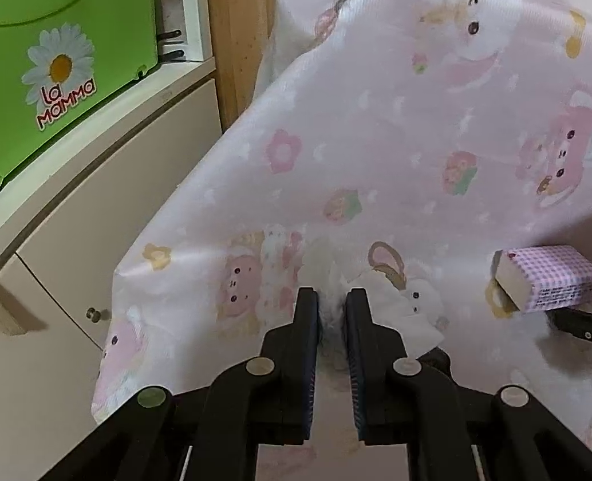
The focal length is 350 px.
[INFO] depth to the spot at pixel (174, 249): 0.26 m.
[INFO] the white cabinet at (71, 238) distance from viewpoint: 0.37 m.
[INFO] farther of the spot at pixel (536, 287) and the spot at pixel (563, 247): The spot at pixel (563, 247).
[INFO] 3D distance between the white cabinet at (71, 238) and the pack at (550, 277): 0.49 m.
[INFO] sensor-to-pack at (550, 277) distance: 0.20 m.
